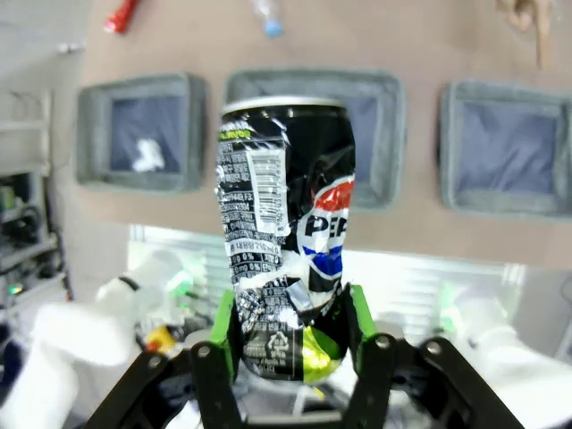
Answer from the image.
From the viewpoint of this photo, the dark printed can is 108 mm away.
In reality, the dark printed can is 46 mm wide.
